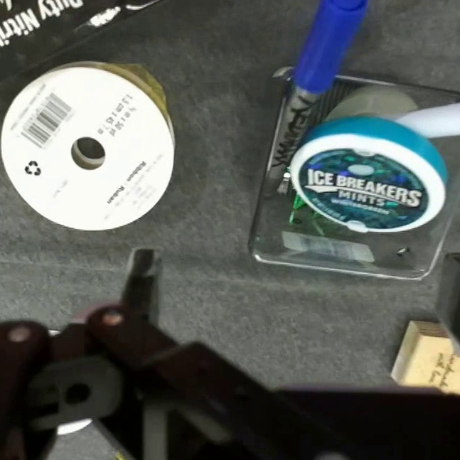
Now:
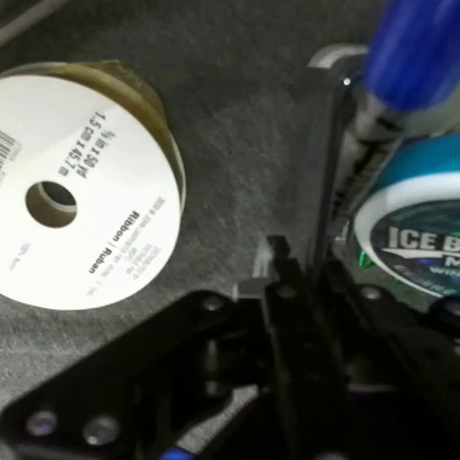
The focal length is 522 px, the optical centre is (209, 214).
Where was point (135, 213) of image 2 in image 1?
[143, 163]
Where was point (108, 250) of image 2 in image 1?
[122, 187]
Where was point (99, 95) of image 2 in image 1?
[129, 83]
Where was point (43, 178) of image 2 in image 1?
[86, 135]
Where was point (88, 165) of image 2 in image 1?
[117, 128]
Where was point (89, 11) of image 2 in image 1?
[125, 32]
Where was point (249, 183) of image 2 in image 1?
[216, 151]
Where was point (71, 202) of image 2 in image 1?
[102, 152]
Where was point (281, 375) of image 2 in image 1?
on the gripper
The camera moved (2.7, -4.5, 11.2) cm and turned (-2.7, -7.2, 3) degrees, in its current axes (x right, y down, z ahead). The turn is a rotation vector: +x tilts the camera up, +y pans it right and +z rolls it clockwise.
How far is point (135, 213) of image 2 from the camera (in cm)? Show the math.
Same point in image 1: (143, 163)
Lens distortion: small
Corrected for the turn = (143, 163) rotated by (2.7, 7.2, -3) degrees = (206, 140)
Parallax in y = 140 - 213 = -73 px
Pixels from centre = 140 - 214 = -74 px
Depth = (focal length * move down - pixels from centre * move ahead) / parallax = (522 * (-4.5) - (-74) * 11.2) / (-73) = (-2349 - (-828.8)) / (-73) = -1520.2 / (-73) = 20.8 cm
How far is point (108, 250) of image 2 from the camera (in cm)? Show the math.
Same point in image 1: (122, 187)
Lens distortion: small
Corrected for the turn = (122, 187) rotated by (2.7, 7.2, -3) degrees = (186, 166)
Parallax in y = 166 - 250 = -84 px
Pixels from centre = 166 - 214 = -48 px
Depth = (focal length * move down - pixels from centre * move ahead) / parallax = (522 * (-4.5) - (-48) * 11.2) / (-84) = (-2349 - (-537.6)) / (-84) = -1811.4 / (-84) = 21.6 cm
